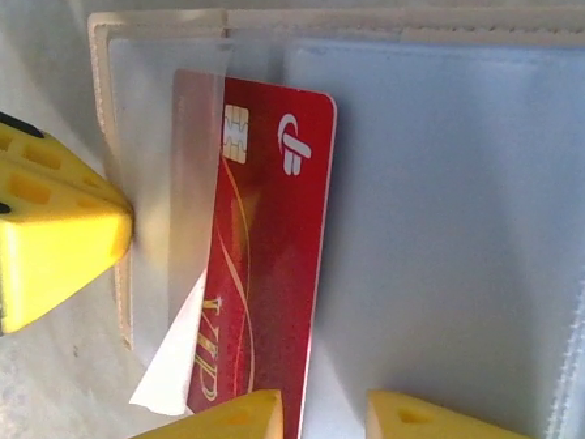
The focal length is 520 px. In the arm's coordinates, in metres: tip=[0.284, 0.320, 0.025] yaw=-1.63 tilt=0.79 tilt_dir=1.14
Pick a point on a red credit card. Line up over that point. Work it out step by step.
Red credit card: pixel (278, 130)
Where the gripper would land: (338, 407)
Offset right in the picture ≈ -0.013 m
Offset up in the picture ≈ 0.051 m
Picture right, in the arm's axes = (cos(yaw), sin(yaw)) = (cos(-1.63), sin(-1.63)) = (-0.059, -0.998)
Picture up, in the arm's axes = (-sin(yaw), cos(yaw)) = (0.998, -0.059)
Move = offset right · picture right + offset up · picture up = -0.013 · (-0.059, -0.998) + 0.051 · (0.998, -0.059) = (0.052, 0.010) m
Goal = tip + move = (0.284, 0.320) + (0.052, 0.010) = (0.336, 0.330) m
Length of the move = √(0.052² + 0.010²) = 0.053 m
Lined up to begin with (within 0.02 m)? 0.053 ≥ 0.02, so no
